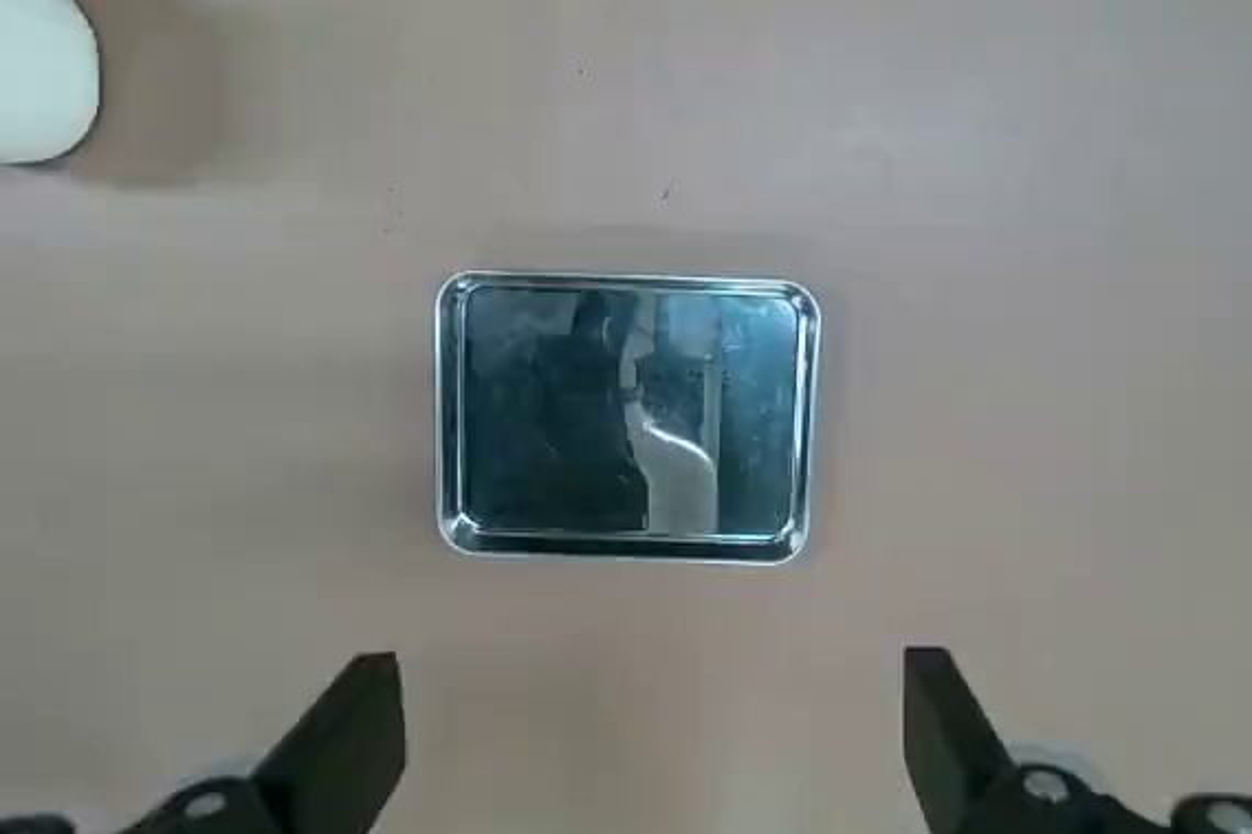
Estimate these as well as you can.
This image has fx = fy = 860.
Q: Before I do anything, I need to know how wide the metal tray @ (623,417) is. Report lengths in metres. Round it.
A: approx. 0.27 m
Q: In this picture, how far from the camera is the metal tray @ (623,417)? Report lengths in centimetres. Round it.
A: approx. 61 cm
